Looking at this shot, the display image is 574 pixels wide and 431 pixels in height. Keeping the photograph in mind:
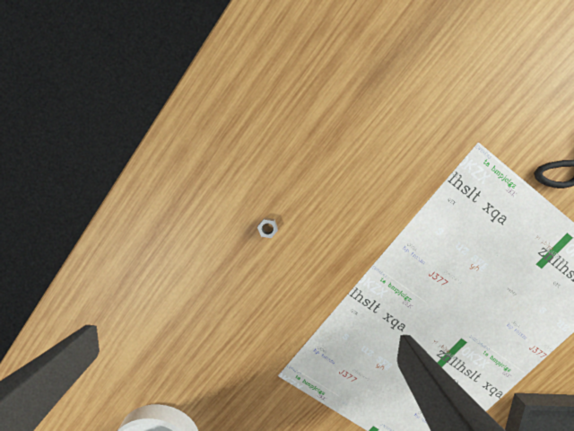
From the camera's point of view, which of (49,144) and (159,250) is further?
(49,144)

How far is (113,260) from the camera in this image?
0.914ft

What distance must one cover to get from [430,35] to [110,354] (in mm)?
421

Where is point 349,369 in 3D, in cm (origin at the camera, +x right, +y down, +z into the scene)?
(6.6, 16.2, 30.6)

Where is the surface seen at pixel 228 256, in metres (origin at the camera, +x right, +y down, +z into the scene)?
(-0.056, 0.039, 0.277)

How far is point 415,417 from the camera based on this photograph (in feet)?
1.049

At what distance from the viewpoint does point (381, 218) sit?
0.876 ft

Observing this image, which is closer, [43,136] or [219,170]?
[219,170]

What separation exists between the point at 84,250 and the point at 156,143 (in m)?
0.126

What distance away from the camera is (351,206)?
10.41 inches

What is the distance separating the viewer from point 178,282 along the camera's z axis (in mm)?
283

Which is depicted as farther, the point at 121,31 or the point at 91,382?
the point at 121,31

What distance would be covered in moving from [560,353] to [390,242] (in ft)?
0.725

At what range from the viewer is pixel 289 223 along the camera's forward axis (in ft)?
0.881

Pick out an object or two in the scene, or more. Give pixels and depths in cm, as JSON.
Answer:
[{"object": "nut", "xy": [264, 232], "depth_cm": 26.6}]

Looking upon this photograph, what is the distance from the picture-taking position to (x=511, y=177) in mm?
257

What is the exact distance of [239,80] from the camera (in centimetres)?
24.0

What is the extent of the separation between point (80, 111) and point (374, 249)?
992mm
